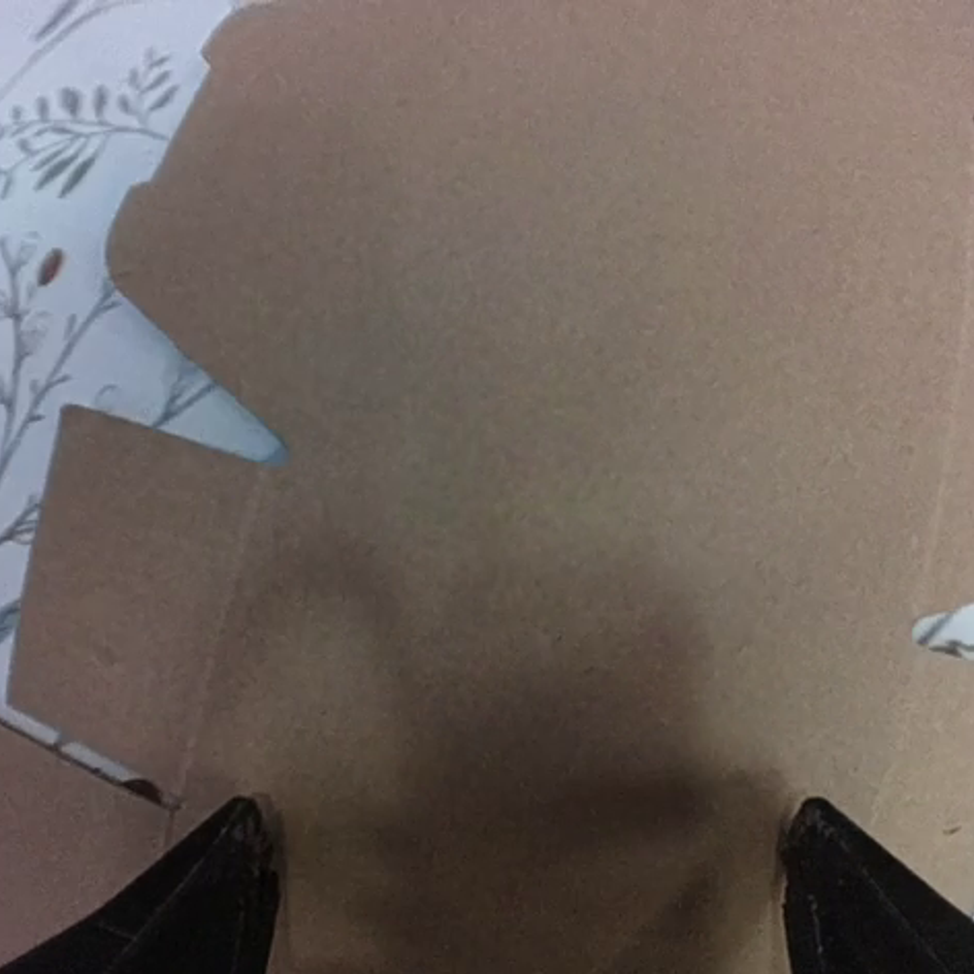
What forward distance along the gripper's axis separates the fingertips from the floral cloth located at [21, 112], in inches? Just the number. 3.1
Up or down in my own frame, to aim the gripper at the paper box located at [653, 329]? up
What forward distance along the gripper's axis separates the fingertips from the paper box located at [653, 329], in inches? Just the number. 1.9
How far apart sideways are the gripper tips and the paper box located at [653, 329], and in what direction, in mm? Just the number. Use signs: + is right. +20
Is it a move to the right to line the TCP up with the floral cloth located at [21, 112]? No.
